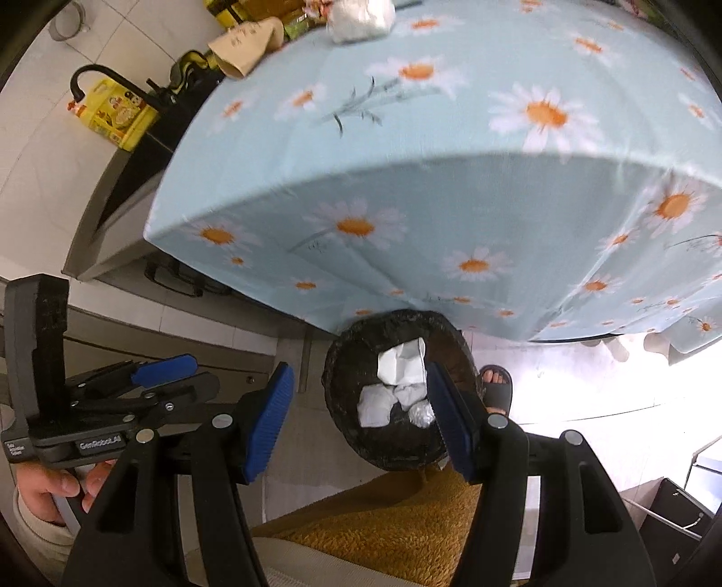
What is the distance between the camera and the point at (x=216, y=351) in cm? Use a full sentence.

From the look of it, the point at (x=216, y=351) is 86.7 cm from the camera.

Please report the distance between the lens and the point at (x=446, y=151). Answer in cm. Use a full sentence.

Seen from the camera, the point at (x=446, y=151) lies at a depth of 9.9 cm.

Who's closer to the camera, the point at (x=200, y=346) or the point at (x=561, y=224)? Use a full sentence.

Weighing the point at (x=200, y=346) against the point at (x=561, y=224) for camera distance, the nearer is the point at (x=561, y=224).

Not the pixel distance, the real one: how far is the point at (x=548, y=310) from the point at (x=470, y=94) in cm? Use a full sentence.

A string stretched from the point at (x=548, y=310) to the point at (x=470, y=94) would measure 27.5 cm.

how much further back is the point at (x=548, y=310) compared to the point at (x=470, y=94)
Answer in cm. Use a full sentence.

Along the optical axis, the point at (x=548, y=310) is offset behind the point at (x=470, y=94) by 17.9 cm.

